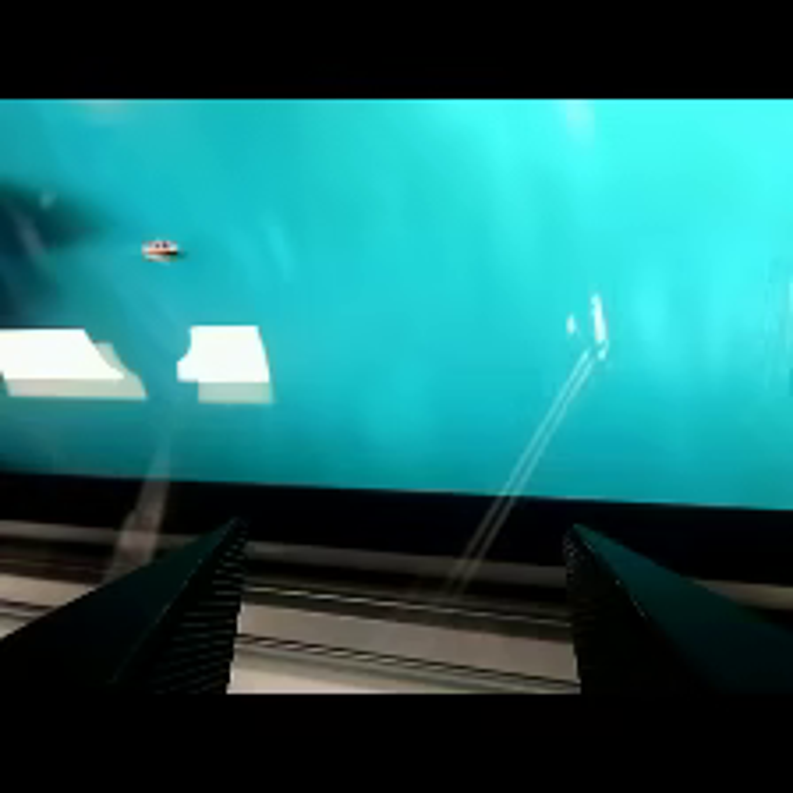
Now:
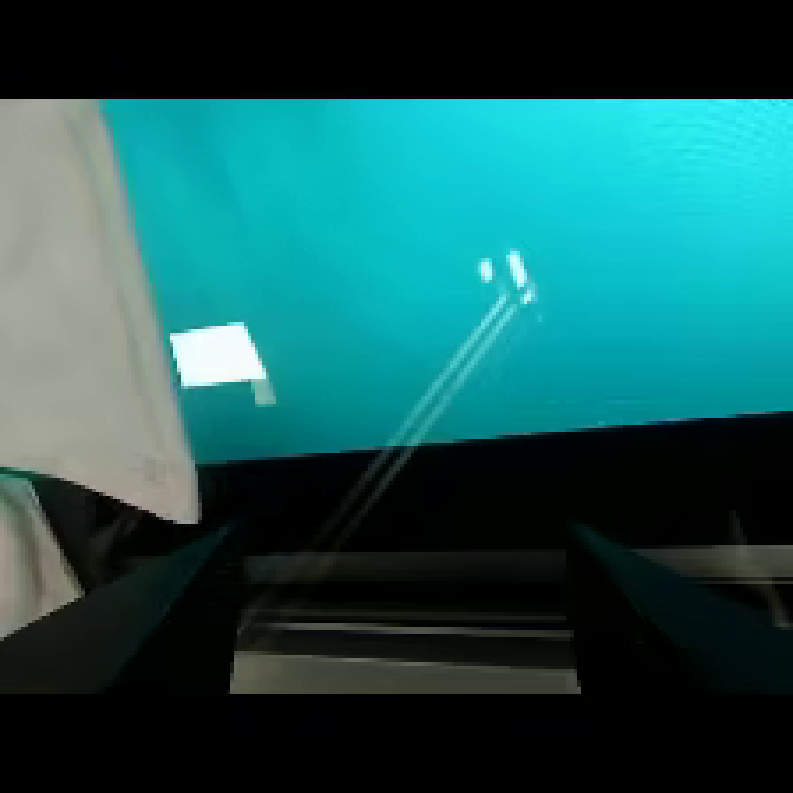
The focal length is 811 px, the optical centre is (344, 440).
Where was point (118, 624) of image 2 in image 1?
on the gripper
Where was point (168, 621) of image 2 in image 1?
on the gripper
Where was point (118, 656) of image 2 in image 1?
on the gripper
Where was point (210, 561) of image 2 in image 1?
on the gripper
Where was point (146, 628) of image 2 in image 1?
on the gripper
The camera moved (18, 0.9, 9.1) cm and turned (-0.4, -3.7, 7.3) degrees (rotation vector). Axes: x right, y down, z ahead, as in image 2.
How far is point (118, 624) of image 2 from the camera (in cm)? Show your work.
In image 1: it moves with the camera, so can't triangulate
Depth ≈ 11.3 cm
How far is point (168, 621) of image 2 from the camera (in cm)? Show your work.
In image 1: it moves with the camera, so can't triangulate
Depth ≈ 12.5 cm
